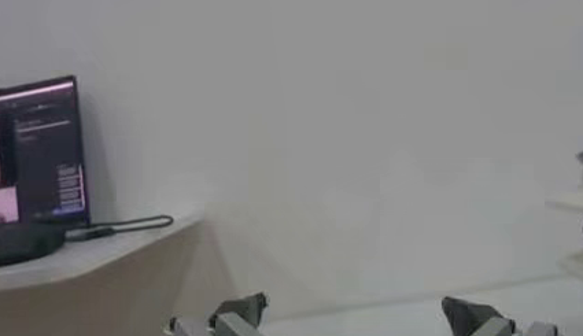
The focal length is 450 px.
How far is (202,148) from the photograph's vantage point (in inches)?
30.86

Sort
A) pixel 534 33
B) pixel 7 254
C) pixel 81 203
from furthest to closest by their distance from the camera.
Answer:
pixel 81 203 → pixel 534 33 → pixel 7 254

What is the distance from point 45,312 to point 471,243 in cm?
76.8

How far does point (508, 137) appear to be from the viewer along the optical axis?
26.73 inches

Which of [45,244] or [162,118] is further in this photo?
[162,118]

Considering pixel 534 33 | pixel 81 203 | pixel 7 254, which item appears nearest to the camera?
pixel 7 254

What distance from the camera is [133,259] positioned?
81.8cm

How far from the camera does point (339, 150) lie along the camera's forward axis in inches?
28.97

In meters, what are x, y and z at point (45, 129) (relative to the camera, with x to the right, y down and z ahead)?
(-0.403, -0.062, 0.793)

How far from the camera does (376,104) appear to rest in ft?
2.361

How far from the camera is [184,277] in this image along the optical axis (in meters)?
0.803

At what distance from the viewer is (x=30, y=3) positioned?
83.2 centimetres

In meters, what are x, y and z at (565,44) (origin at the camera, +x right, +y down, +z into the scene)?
(0.418, -0.189, 0.654)

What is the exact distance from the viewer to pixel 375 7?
713mm

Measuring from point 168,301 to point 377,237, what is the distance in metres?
0.388

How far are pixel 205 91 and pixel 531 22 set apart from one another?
52.9cm

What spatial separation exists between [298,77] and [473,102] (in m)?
0.282

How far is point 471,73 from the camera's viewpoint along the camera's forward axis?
68.7 centimetres

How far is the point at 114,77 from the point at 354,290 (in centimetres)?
54.3

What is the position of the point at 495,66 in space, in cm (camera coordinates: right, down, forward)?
(31.7, -15.8, 67.8)

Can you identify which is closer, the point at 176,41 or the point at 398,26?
the point at 398,26

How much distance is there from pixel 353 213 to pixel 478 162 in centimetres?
21.6
